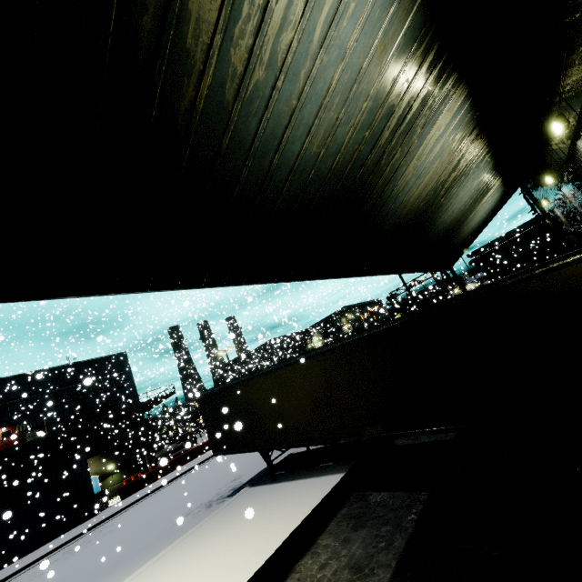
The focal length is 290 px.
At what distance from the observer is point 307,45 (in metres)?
3.69

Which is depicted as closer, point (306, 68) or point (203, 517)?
point (306, 68)

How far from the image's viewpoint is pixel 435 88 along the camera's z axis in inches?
235

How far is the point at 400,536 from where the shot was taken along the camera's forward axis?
19.7ft

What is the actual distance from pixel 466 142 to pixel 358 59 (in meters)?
6.09

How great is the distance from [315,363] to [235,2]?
8.20m

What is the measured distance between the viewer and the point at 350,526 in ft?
22.9

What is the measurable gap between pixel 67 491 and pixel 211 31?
31356mm

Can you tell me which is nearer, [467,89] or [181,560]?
[467,89]

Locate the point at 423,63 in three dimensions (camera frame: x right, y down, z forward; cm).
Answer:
(240, -413, 527)

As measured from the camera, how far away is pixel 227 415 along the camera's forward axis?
12273 millimetres

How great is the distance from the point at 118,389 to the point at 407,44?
4118 cm

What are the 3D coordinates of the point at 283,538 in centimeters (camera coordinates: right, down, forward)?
(-18, 565, 663)

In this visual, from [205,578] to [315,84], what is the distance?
991 centimetres

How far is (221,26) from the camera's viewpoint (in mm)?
2982

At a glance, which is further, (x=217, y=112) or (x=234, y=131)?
(x=234, y=131)

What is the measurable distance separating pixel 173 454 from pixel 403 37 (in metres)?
46.2

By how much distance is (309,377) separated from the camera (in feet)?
30.6

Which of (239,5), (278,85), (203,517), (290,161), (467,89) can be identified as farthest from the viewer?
(203,517)

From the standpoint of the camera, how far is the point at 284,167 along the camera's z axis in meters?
4.73

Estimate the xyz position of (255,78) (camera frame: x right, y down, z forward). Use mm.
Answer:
(-436, -2575, 3529)

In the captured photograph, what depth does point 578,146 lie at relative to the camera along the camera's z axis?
252 inches

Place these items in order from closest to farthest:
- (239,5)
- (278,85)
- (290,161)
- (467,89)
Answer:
(239,5), (278,85), (290,161), (467,89)
